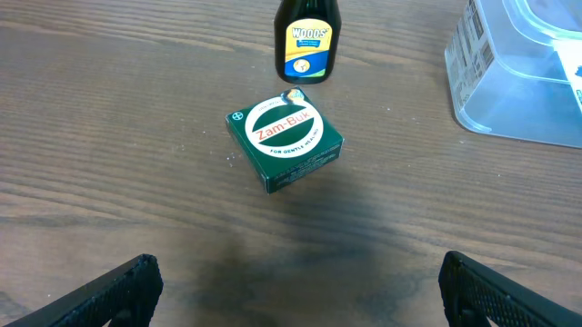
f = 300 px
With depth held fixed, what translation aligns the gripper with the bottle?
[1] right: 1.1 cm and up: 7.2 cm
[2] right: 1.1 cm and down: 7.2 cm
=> 1
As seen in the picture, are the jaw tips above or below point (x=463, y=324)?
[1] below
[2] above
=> 2
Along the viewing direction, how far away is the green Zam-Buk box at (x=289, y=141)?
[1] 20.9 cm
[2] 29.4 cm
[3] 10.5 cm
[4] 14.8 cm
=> 1
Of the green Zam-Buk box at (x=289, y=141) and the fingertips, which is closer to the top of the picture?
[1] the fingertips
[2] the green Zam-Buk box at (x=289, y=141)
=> 2
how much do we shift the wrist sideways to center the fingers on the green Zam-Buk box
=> Left: 0.2 cm
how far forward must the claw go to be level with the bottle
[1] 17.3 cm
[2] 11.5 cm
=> 1
